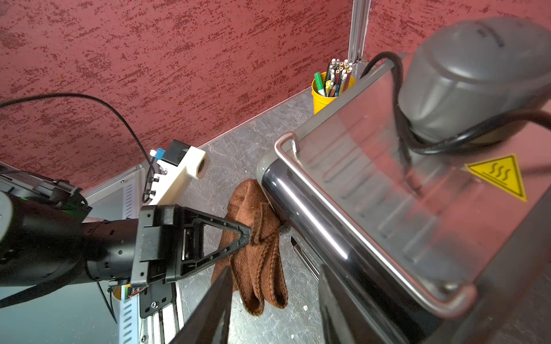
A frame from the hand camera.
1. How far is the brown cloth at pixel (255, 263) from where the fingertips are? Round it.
The gap from the gripper tips to the brown cloth is around 11 centimeters.
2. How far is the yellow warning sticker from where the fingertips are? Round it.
The gap from the gripper tips to the yellow warning sticker is around 15 centimeters.
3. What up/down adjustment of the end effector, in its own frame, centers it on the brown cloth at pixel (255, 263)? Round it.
For the arm to point straight at the brown cloth at pixel (255, 263), its up/down shift in the tool frame is 8 centimeters down.
